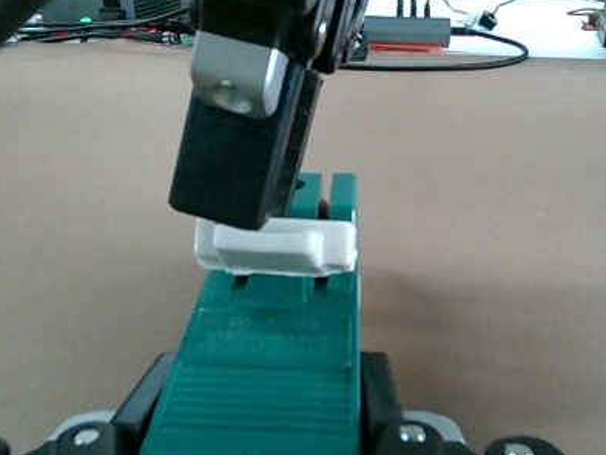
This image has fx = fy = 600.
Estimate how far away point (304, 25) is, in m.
0.12
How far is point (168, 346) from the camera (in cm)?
19.1
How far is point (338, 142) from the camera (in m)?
0.37
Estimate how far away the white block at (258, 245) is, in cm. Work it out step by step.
Actual size ≈ 4.0 cm
Edges: (195, 242), (357, 250)
Size in the image = √((357 − 195)² + (250 − 242)²) = 162 px
Distance from the camera = focal length × actual size ÷ size in the image = 600 × 4.0 ÷ 162 = 14.8 cm
